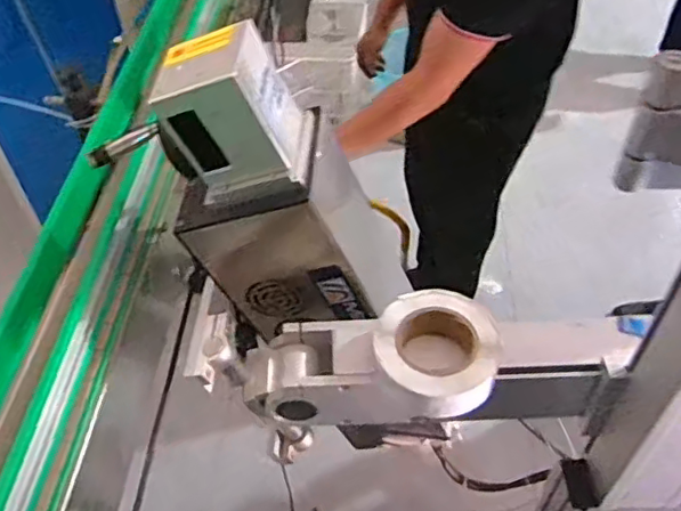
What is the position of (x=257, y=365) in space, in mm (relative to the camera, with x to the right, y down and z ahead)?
(-97, 128, 769)

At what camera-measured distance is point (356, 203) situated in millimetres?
839

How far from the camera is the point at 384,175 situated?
69.76 inches

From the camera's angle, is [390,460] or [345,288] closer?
[345,288]

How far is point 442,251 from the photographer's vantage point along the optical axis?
1830mm

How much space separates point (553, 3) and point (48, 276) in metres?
0.968

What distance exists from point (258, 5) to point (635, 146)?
1247 millimetres

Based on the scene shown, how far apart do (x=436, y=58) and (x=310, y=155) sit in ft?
2.511

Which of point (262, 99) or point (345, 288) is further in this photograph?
point (345, 288)

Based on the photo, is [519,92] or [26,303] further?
[519,92]

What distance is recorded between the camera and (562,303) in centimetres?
211.2

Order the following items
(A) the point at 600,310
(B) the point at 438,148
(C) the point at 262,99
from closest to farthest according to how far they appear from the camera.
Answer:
(C) the point at 262,99 < (B) the point at 438,148 < (A) the point at 600,310

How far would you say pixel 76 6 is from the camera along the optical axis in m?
1.384

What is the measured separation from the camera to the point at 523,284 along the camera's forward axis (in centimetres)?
217.8

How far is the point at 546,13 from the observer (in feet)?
4.006

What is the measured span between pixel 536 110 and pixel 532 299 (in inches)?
35.73

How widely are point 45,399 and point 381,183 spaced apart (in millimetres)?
1246

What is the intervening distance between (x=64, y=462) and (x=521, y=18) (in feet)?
3.519

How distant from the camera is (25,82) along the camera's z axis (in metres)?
1.595

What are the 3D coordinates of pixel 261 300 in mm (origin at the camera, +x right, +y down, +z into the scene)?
(-97, 56, 815)

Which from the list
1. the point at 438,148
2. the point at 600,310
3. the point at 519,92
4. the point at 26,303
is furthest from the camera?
the point at 600,310

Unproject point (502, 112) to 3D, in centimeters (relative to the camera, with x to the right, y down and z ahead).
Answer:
(34.5, -30.5, 142.6)

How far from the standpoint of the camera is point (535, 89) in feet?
4.422
